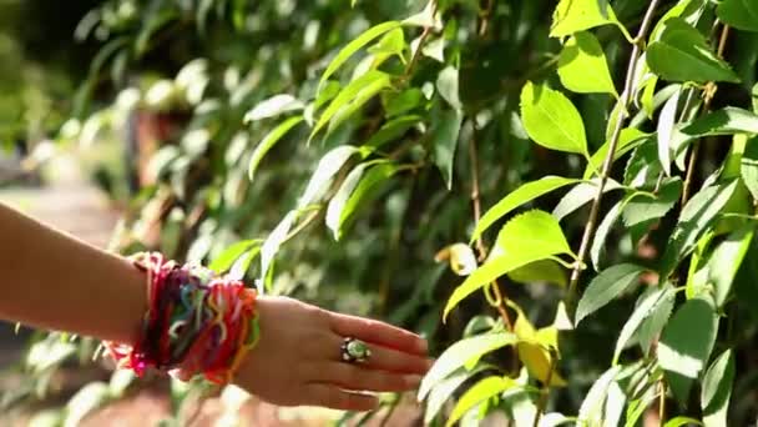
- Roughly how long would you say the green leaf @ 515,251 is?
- I'd put the green leaf @ 515,251 at 0.11 metres.
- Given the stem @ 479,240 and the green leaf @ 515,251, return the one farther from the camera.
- The stem, I'd say.
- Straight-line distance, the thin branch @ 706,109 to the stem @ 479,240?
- About 0.25 metres apart.
